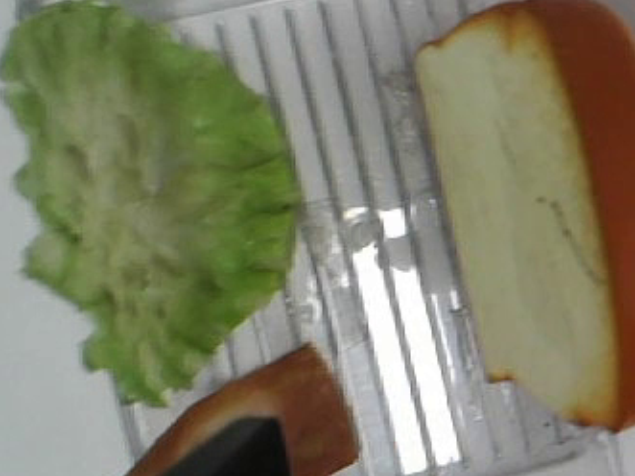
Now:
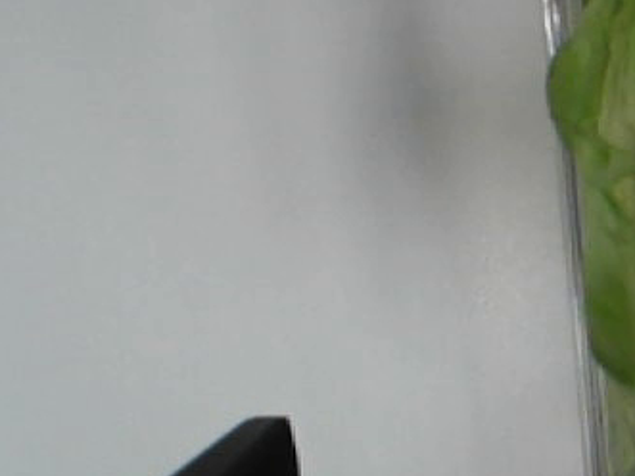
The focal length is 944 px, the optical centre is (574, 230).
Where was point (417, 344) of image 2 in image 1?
[38, 298]
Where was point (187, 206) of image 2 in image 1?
out of view
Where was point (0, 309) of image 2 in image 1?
out of view
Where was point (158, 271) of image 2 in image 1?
out of view
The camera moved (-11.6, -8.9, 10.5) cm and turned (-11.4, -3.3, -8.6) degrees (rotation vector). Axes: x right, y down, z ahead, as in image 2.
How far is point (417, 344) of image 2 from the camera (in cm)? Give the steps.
Same point in image 1: (38, 298)
Lens distortion: too large to triangulate
Estimated depth ≈ 20.5 cm
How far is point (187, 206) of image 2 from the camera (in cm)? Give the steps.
Same point in image 1: out of view, so can't triangulate
Estimated depth ≈ 19.7 cm
